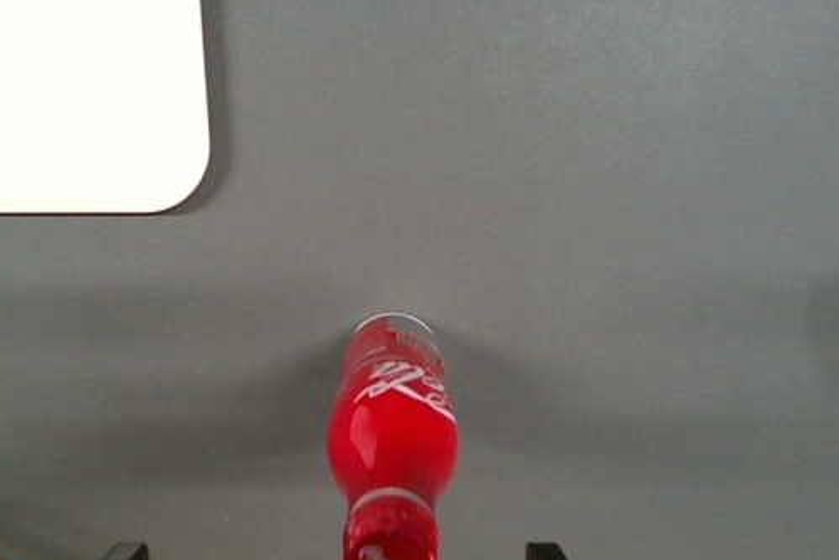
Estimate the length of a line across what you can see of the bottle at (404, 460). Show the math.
Real size ≈ 4.8 cm
Edges: (328, 460), (456, 460)
Size in the image = 456 - 328 = 128 px
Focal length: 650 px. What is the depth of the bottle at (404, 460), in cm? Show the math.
Distance from the camera = focal length * real size / size in the image = 650 * 4.8 / 128 = 24.4 cm
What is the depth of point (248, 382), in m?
0.360
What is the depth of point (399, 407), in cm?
23.9
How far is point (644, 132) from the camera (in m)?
0.320
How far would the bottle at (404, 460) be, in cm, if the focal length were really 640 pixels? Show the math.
Distance from the camera = focal length * real size / size in the image = 640 * 4.8 / 128 = 24.0 cm
